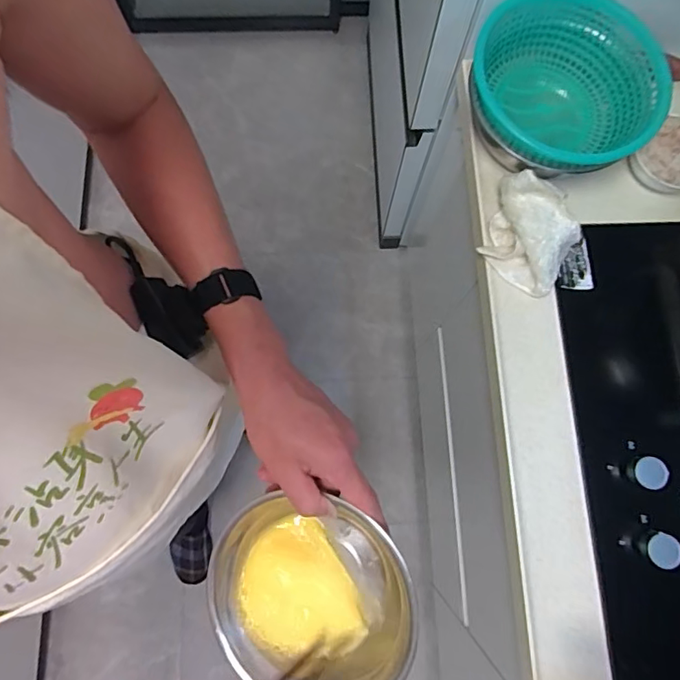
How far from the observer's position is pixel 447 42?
792 millimetres

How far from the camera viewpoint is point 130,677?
1395 millimetres

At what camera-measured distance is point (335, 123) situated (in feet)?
5.436

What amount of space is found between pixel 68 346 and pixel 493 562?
1.372m

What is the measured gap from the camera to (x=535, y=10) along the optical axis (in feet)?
2.306

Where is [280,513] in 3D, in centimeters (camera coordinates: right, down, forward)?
(-5.1, 14.7, 44.8)

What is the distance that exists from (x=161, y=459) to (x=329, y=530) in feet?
0.515

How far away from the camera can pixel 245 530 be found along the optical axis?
1.439ft

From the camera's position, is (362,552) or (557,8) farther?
(557,8)

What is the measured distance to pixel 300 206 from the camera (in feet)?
5.479

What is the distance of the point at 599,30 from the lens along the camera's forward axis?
0.703 meters

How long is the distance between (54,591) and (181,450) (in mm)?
134

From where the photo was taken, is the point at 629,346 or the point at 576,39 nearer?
the point at 576,39

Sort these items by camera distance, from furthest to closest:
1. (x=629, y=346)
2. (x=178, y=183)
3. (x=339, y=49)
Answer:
(x=339, y=49), (x=629, y=346), (x=178, y=183)

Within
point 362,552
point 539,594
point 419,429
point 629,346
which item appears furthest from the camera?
point 419,429

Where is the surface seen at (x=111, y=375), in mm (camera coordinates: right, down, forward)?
(-128, 19, 292)

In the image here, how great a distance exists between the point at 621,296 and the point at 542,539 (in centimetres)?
46.7

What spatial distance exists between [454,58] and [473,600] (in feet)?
4.122

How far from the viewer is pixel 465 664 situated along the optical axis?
1.371 meters

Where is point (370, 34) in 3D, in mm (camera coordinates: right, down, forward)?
(101, -1005, 1644)

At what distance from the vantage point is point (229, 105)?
1.690m

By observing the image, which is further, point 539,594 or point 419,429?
point 419,429

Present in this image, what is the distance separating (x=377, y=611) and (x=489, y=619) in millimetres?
1049
